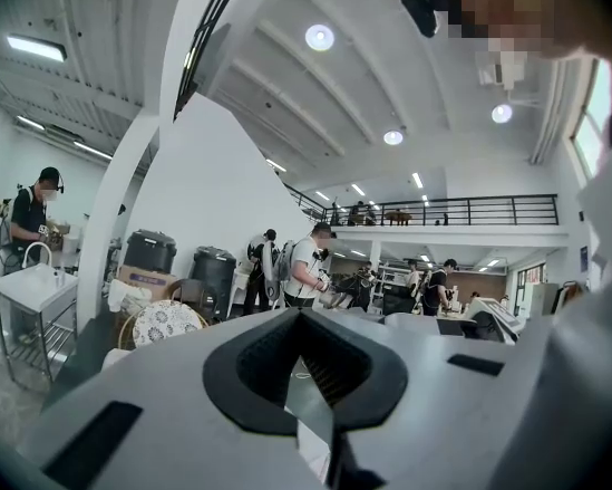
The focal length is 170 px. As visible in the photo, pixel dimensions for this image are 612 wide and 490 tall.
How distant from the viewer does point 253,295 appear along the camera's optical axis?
2.51m

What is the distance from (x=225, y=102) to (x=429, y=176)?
26.443 feet

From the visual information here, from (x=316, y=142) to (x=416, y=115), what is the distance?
12.202ft

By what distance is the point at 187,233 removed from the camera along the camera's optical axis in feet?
7.08

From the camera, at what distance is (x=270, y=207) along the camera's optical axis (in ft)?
10.48

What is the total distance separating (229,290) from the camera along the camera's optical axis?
208.3cm

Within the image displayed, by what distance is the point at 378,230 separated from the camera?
4906 mm

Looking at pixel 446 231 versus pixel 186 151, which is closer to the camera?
pixel 186 151

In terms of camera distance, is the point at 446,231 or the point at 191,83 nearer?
the point at 191,83

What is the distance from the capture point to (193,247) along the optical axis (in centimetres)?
223.7

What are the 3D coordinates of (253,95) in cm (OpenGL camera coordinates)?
(-160.9, 470.2, -396.9)

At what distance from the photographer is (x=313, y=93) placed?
3852 millimetres

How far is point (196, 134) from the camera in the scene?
2019mm

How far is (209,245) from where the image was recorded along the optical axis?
7.898 feet

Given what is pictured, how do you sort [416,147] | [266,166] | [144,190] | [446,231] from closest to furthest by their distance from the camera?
[144,190] → [266,166] → [446,231] → [416,147]

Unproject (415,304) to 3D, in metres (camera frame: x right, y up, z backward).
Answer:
(1.597, -0.888, -2.221)

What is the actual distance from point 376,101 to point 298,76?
2.38 meters

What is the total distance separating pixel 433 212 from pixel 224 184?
5489 millimetres

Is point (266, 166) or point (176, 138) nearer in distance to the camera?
point (176, 138)

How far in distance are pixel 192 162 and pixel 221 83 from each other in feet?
12.88

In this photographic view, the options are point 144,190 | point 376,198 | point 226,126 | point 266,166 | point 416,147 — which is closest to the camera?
point 144,190

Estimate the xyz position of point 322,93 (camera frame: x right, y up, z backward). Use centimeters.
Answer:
(56.5, 442.8, -381.7)

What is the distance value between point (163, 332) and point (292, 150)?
7.39 metres
